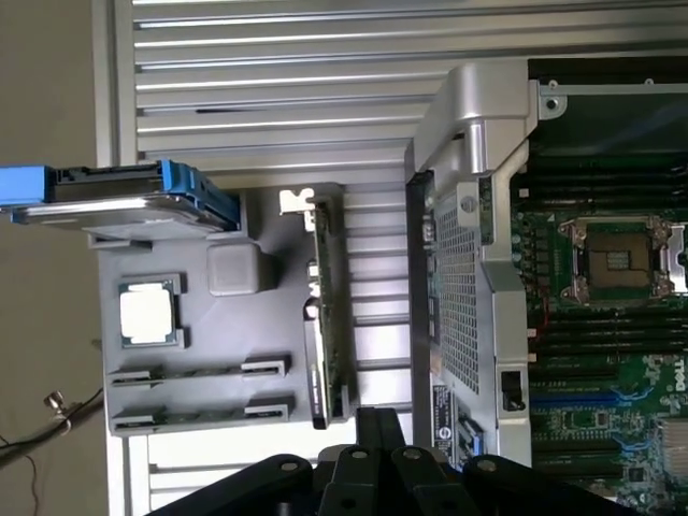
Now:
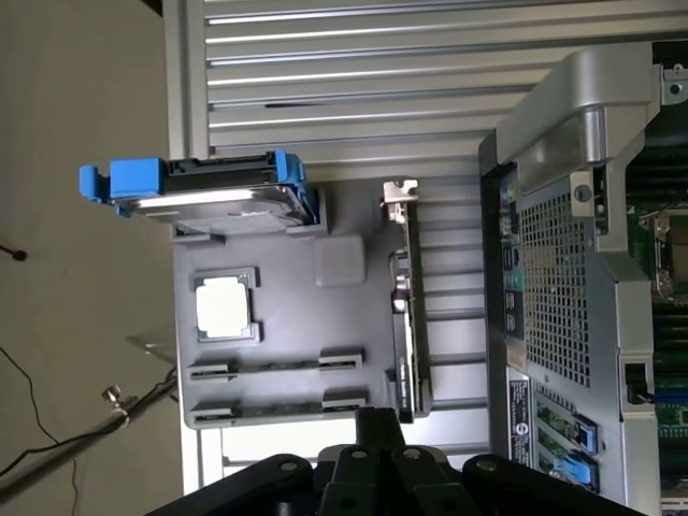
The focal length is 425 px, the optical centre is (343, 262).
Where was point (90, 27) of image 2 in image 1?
[53, 24]
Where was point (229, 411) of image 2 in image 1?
[151, 418]
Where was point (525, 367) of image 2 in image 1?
[440, 372]
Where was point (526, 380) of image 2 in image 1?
[446, 385]
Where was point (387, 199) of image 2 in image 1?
[286, 208]
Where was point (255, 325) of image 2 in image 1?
[180, 331]
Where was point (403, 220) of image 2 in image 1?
[313, 228]
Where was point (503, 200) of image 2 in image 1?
[426, 207]
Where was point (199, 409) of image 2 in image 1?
[121, 416]
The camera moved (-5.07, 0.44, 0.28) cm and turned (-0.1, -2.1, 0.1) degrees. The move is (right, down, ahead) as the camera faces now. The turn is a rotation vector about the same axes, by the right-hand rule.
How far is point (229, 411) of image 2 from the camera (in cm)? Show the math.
Match in image 1: (151, 418)
Lens distortion: small
Without the rotation = (151, 418) rotated by (0.1, 2.1, -0.1) degrees = (170, 415)
Parallax in x = 170 − 229 = -59 px
Pixels from centre = 170 − 343 = -173 px
Depth = (focal length × move right − pixels from centre × move ahead) / parallax = (425 × (-5.07) − (-173) × 0.28) / (-59) = (-2154.75 − (-48.44)) / (-59) = -2106.31 / (-59) = 35.7 cm
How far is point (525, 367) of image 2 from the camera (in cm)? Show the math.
Match in image 1: (440, 372)
Lens distortion: small
Without the rotation = (440, 372) rotated by (0.1, 2.1, -0.1) degrees = (457, 372)
Parallax in x = 457 − 525 = -68 px
Pixels from centre = 457 − 343 = 114 px
Depth = (focal length × move right − pixels from centre × move ahead) / parallax = (425 × (-5.07) − 114 × 0.28) / (-68) = (-2154.75 − 31.92) / (-68) = -2186.67 / (-68) = 32.2 cm
